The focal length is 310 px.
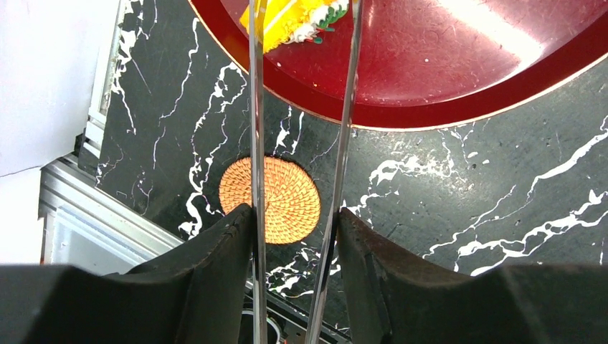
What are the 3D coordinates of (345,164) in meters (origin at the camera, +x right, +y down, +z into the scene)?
(0.040, -0.009, 0.260)

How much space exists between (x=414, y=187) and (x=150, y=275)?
0.759 feet

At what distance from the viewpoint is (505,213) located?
24.9 centimetres

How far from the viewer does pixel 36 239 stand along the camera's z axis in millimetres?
411

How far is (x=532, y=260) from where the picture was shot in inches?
10.38

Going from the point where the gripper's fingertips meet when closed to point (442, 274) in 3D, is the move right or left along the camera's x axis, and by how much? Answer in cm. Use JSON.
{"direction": "right", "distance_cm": 3.5}

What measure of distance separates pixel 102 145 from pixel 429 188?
32.2 centimetres

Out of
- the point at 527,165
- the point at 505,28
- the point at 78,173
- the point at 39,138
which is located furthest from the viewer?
the point at 78,173

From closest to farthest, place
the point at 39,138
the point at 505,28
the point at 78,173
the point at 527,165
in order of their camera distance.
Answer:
the point at 505,28 < the point at 527,165 < the point at 39,138 < the point at 78,173

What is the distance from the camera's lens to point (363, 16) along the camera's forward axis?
20.6 centimetres

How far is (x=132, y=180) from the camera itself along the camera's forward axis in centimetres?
33.3

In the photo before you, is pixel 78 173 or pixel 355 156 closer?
pixel 355 156

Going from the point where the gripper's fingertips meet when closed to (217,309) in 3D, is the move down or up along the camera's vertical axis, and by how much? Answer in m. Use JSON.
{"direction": "down", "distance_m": 0.020}

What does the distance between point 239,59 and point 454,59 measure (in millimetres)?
146

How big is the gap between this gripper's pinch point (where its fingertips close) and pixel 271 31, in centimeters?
11.4

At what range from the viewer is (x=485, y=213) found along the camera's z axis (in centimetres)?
25.4

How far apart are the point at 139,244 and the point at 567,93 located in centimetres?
44.3

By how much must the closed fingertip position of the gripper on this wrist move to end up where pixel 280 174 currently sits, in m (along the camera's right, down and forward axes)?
(-0.013, -0.018, 0.128)

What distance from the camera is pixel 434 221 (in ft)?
0.881

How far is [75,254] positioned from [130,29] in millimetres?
340

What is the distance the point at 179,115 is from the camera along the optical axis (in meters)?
0.280

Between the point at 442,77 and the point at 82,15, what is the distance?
0.963 ft

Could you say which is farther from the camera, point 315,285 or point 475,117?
point 315,285

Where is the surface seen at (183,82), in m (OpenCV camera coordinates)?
(-0.098, -0.079, 0.263)

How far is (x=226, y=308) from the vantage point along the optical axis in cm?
9.6

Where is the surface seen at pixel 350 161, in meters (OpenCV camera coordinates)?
(0.044, -0.011, 0.261)

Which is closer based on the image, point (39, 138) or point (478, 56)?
point (478, 56)
